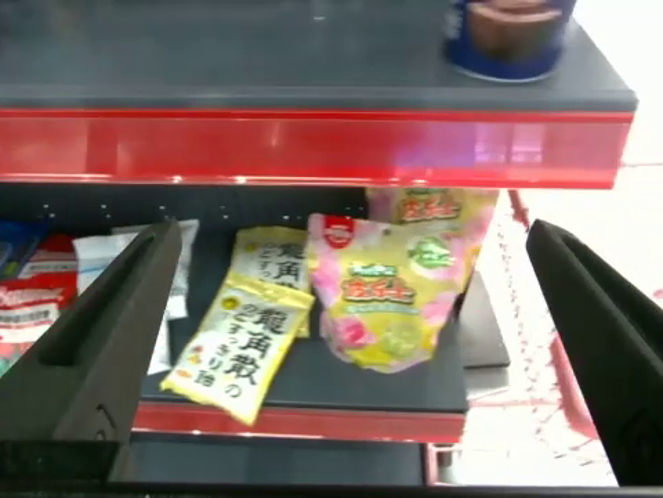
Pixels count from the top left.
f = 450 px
- depth margin the surface at 145,425 over the surface at 162,22: 238 millimeters
- the surface at 243,206 distance to camera: 718 millimeters
- the surface at 517,56 → the surface at 145,425 length: 572 millimeters
- the surface at 517,56 observed depth: 257 millimeters
- line length the surface at 236,336 to the surface at 243,206: 220 millimeters
